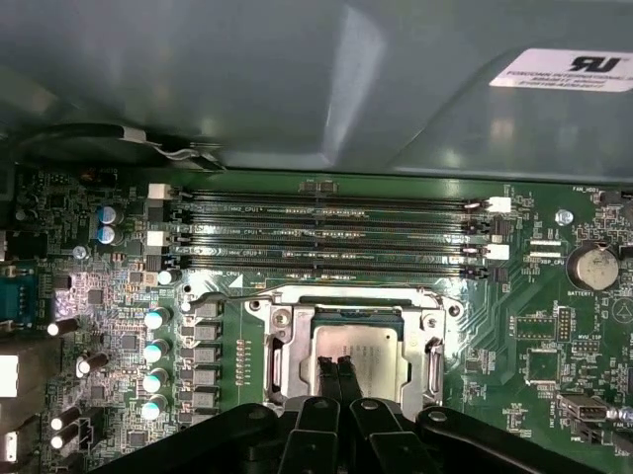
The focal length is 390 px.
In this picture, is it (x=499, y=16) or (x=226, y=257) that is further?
(x=226, y=257)

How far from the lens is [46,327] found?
0.185 m

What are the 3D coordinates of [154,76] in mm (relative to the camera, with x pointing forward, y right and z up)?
(99, -41, 43)

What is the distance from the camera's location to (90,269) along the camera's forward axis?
186mm

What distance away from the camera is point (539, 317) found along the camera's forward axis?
19.1cm

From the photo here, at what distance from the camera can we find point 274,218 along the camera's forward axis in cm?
18.6

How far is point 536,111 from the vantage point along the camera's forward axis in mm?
100

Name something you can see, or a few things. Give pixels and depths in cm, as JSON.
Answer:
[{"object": "green board", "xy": [513, 326], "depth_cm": 19.1}, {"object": "cpu", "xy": [368, 344], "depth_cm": 18.0}]

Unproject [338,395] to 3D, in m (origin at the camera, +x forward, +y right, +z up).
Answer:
(0.132, 0.008, -0.051)

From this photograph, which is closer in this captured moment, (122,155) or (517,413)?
(122,155)

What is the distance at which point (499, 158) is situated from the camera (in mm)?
155

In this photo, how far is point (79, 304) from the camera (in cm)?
18.6

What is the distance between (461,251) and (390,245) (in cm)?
3.4

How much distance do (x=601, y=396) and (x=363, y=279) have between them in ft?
0.436

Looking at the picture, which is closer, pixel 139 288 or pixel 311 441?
pixel 311 441

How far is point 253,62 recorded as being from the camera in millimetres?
89

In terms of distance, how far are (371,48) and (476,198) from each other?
12.7 cm

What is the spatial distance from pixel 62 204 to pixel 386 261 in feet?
0.514
